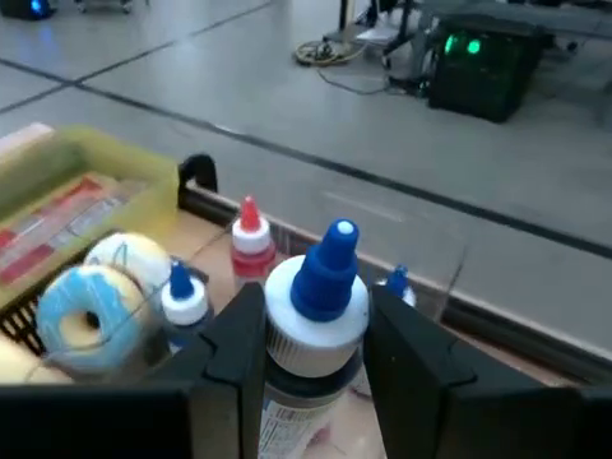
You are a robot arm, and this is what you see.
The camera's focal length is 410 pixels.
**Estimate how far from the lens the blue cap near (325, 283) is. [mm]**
92

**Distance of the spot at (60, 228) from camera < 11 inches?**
no

